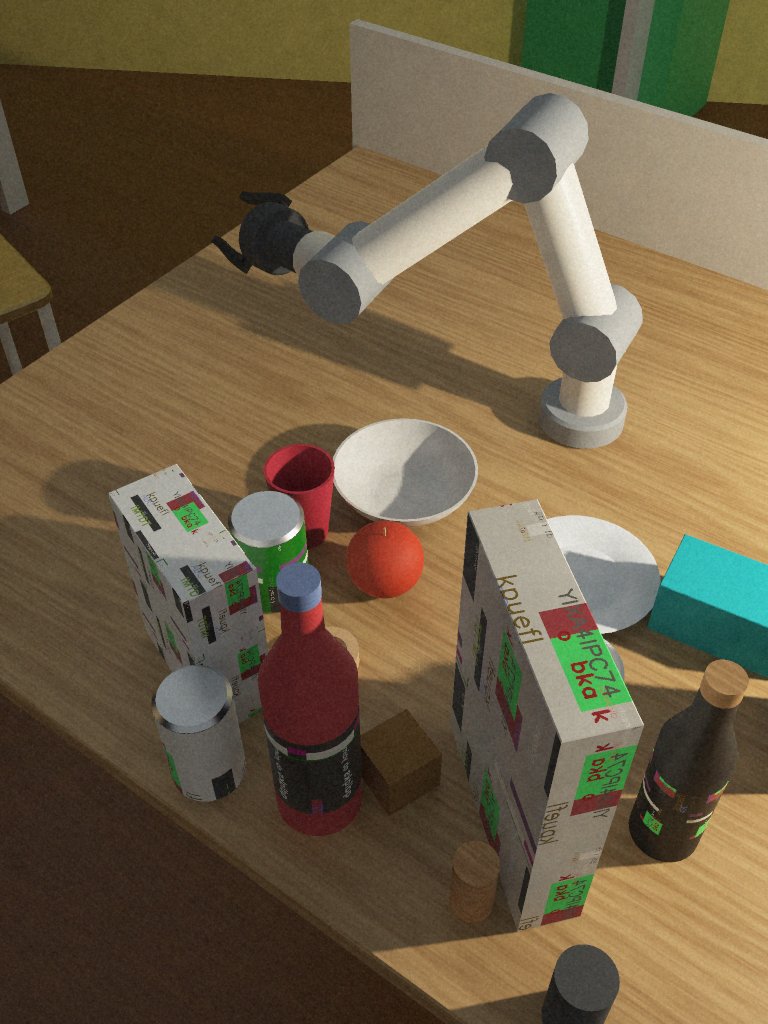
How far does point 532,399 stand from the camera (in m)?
1.293

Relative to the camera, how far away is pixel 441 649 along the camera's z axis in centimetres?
103.5

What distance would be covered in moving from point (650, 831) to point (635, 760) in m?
0.095

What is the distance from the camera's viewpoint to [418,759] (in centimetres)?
89.0

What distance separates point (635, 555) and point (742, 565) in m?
0.120

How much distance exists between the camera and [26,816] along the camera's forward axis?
6.030 ft

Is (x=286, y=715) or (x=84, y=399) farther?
(x=84, y=399)

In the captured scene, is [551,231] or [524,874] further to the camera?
[551,231]

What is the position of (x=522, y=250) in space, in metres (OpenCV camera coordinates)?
(0.201, -0.380, 1.519)

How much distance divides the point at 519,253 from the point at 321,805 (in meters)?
0.931

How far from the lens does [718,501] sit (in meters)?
1.172

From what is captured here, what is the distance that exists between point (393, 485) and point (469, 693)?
371 mm

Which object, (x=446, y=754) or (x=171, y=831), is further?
(x=171, y=831)

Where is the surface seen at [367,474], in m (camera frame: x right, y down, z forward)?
(-0.019, -0.043, 1.192)

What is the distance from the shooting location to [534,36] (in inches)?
135.96

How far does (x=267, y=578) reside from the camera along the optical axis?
102.0 cm

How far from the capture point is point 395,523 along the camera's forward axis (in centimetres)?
105.9
